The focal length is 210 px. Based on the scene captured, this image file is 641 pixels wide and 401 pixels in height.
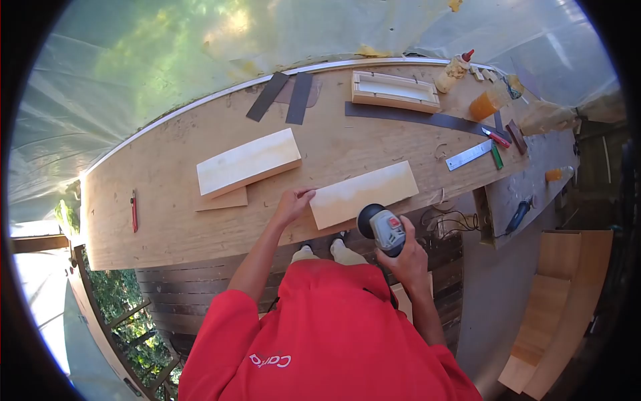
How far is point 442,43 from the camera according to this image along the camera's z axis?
0.52 meters

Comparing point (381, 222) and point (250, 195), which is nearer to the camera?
point (381, 222)

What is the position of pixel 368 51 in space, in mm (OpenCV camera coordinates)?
(154, -474, 563)

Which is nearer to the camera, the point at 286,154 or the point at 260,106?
the point at 286,154

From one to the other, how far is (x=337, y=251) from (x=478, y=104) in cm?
98.2

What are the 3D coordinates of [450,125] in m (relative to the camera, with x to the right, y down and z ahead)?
(0.457, -0.239, 0.606)

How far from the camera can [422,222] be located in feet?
4.56

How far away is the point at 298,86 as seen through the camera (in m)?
0.60

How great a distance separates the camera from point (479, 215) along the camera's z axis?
3.009 feet

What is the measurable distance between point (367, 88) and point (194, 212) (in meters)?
0.67

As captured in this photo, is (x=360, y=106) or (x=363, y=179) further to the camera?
(x=360, y=106)

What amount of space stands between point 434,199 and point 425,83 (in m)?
0.40

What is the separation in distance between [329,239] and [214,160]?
1.01 metres

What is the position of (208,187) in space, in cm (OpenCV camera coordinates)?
(-32.0, -1.3, 51.1)

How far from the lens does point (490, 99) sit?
1.590 feet

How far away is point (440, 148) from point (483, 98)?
0.921ft

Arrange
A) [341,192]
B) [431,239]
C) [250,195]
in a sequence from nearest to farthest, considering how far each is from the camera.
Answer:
[341,192]
[250,195]
[431,239]

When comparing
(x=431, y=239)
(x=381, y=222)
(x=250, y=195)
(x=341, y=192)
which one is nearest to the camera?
(x=381, y=222)

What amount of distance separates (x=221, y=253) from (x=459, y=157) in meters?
0.85

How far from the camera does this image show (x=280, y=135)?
52.9cm

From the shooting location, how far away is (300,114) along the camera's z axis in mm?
598

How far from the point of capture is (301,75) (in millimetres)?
601

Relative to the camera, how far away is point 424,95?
58.4 centimetres
